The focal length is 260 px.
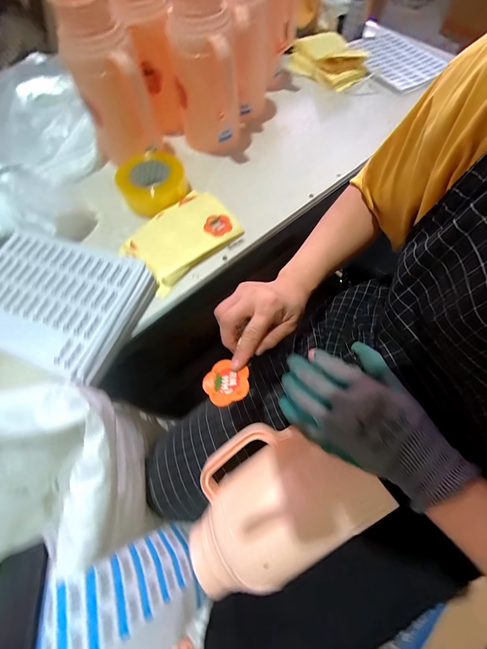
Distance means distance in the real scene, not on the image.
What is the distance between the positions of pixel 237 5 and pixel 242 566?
88.7cm

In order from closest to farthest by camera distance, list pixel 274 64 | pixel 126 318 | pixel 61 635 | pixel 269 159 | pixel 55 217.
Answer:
pixel 61 635, pixel 126 318, pixel 55 217, pixel 269 159, pixel 274 64

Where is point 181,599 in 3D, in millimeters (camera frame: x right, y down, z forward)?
(-77, 343, 322)

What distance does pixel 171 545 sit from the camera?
1.192ft

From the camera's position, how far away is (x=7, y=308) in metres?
0.42

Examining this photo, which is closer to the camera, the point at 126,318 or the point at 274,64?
the point at 126,318

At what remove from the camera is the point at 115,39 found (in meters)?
0.44

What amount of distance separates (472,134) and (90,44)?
58.6 cm

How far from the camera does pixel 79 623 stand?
0.26 m

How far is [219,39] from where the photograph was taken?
0.47 m

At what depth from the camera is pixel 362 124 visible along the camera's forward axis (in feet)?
2.14

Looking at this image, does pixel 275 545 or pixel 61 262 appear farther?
pixel 61 262

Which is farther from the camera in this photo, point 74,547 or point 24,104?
point 24,104

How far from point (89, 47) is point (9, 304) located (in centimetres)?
44.8

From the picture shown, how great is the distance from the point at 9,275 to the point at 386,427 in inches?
23.63

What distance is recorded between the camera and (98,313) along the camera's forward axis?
0.41 m

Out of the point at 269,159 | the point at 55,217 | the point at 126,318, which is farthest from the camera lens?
the point at 269,159

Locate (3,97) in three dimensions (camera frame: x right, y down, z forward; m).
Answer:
(-0.604, -0.570, 0.649)

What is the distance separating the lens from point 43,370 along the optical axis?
1.185 feet

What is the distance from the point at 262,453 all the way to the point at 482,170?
35.0 cm

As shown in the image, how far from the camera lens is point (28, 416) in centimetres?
31.0

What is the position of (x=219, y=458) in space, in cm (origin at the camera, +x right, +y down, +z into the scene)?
(-3.2, 17.6, 33.9)

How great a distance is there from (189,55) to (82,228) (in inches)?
14.89
